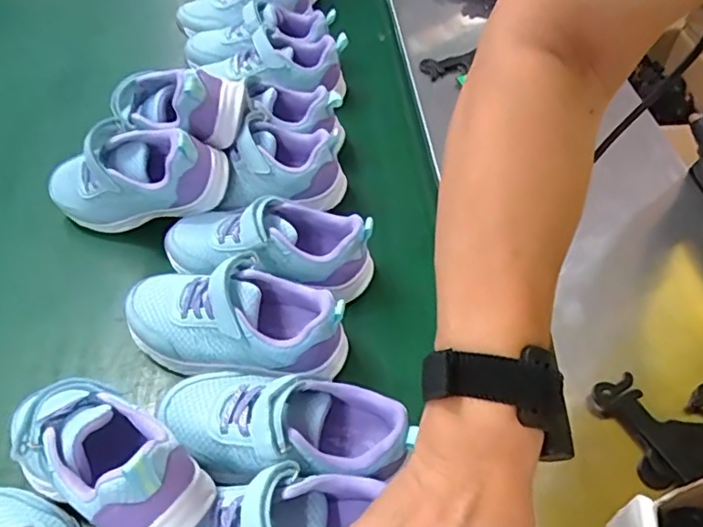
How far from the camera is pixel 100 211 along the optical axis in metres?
0.527

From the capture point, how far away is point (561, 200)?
273 millimetres

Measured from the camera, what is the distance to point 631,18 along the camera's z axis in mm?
255

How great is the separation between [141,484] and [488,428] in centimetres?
18.6

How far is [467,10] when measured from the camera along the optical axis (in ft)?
2.488

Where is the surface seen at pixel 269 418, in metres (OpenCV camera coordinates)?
(-0.049, 0.093, 0.341)

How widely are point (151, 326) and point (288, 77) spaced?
0.320 m

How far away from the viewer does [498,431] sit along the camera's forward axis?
0.809ft

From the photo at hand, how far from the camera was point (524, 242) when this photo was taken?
261 mm

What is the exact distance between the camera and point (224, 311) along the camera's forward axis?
16.26 inches

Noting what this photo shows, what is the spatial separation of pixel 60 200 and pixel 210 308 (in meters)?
0.229

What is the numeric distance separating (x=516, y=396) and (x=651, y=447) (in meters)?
0.196

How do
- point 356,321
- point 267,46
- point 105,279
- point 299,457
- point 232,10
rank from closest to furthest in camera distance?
point 299,457 → point 356,321 → point 105,279 → point 267,46 → point 232,10

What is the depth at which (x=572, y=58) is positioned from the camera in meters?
0.259

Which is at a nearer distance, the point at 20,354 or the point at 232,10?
the point at 20,354

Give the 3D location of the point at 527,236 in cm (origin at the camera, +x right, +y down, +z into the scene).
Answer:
(8.1, -1.2, 26.1)

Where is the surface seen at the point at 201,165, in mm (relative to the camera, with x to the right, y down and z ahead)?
(-130, -85, 493)

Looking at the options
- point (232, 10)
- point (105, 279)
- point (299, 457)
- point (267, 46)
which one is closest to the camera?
point (299, 457)

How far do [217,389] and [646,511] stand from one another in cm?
27.0

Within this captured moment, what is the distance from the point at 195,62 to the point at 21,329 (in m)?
0.379

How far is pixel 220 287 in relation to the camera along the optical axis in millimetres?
417

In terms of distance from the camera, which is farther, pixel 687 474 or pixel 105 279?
pixel 105 279

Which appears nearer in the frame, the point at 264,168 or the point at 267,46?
the point at 264,168
